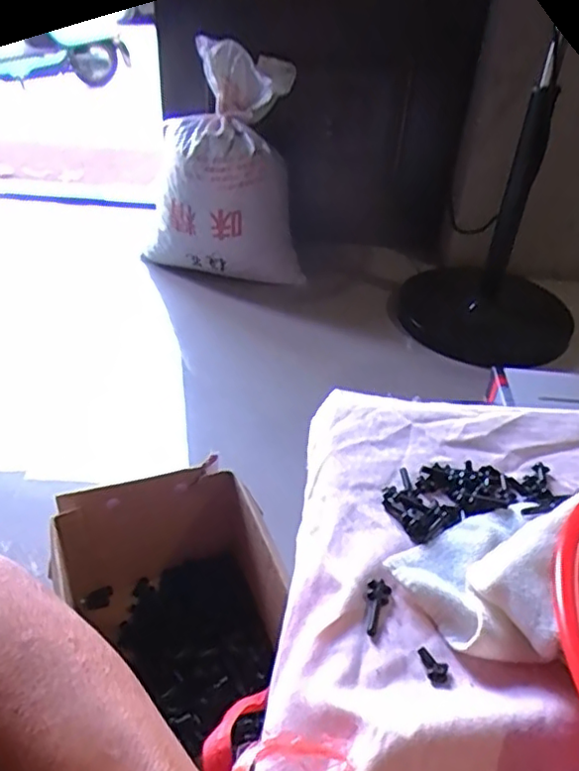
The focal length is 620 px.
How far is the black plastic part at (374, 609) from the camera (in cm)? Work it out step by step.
Opposite edges: (380, 578), (372, 638)
Actual span: about 3.0 cm
Span in pixels = sqrt((380 - 372)^2 + (638 - 578)^2) = 61 px
Depth = focal length * actual span / span in pixels = 620 * 3.0 / 61 = 30.5 cm
